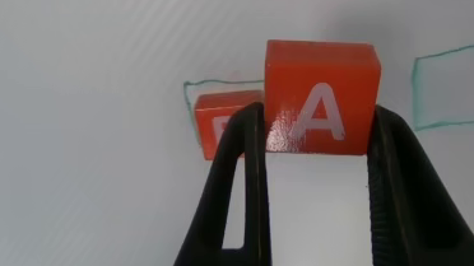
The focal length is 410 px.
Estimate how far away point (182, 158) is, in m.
0.22
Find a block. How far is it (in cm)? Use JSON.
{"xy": [324, 74], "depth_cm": 10.9}
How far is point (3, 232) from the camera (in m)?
0.25
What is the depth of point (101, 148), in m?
0.22
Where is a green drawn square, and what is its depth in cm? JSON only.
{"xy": [426, 125], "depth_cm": 20.7}
